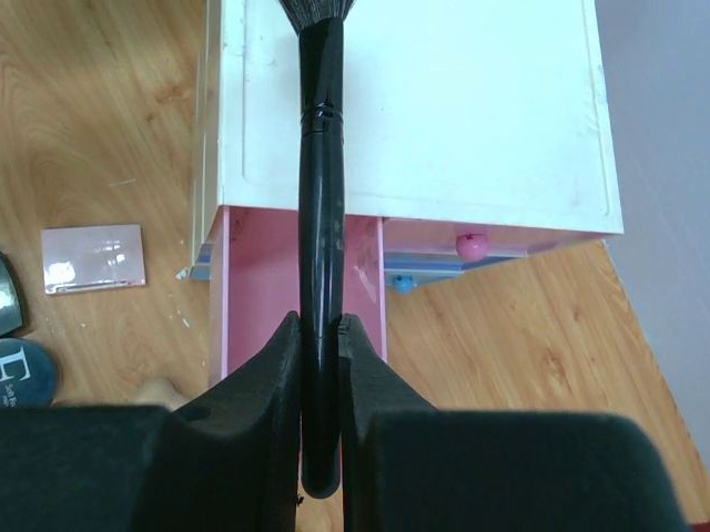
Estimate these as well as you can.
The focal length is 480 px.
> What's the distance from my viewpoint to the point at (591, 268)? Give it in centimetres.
59.3
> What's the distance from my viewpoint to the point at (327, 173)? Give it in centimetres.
14.8
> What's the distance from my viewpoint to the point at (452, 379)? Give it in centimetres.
49.5
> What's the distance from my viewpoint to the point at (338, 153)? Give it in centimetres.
15.3
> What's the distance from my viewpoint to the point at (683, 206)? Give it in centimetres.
51.0
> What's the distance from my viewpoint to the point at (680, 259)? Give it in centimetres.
53.6
